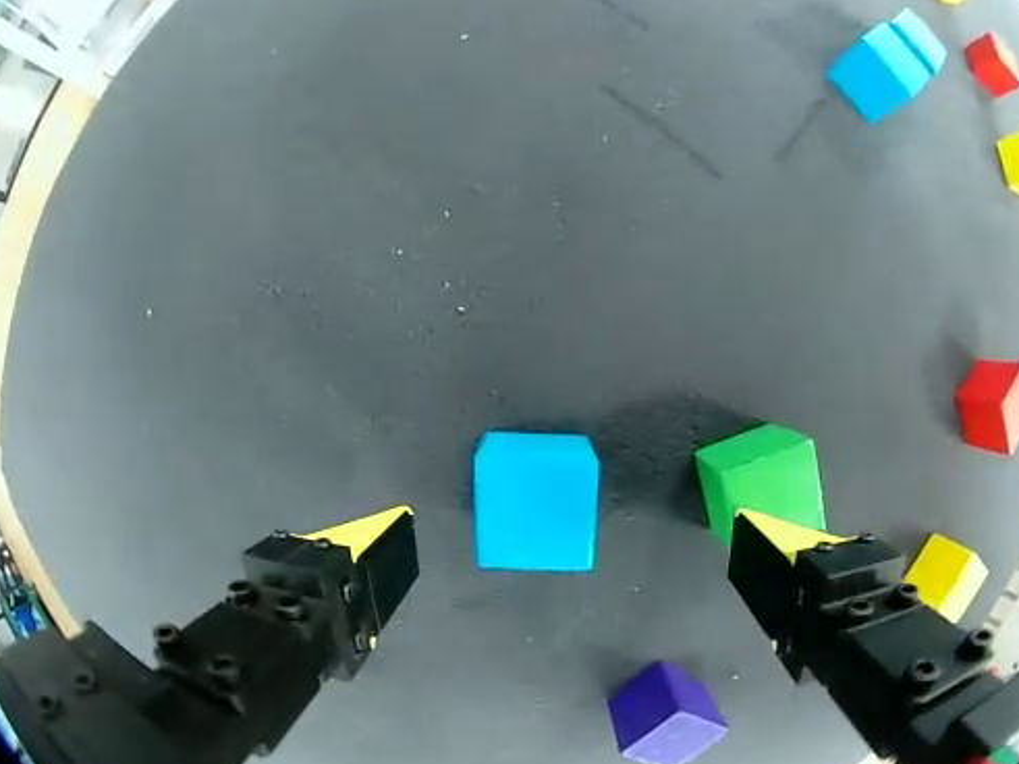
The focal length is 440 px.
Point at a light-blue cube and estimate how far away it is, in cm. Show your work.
Location: (536, 480)
Edges: (476, 501), (596, 501)
Apparent span = 596 - 476 = 120 px
Actual span ≈ 2.9 cm
Depth = focal length × actual span / apparent span = 440 × 2.9 / 120 = 10.6 cm
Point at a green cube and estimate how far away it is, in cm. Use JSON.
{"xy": [762, 470], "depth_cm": 10.6}
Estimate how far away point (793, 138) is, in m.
0.135
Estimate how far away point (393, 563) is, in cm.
8.8
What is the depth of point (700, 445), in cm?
13.4
